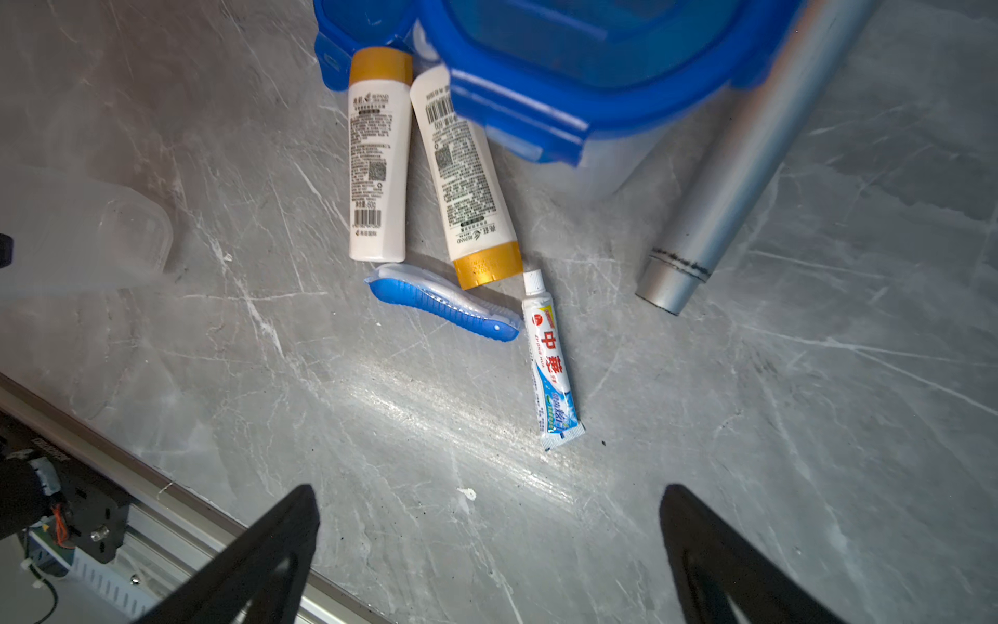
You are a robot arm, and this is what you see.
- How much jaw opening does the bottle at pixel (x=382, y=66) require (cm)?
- 4cm.
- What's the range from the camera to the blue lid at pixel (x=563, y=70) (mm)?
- 73mm.
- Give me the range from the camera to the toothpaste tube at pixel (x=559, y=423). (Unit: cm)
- 22cm.
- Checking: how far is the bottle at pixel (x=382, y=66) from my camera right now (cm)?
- 21cm.
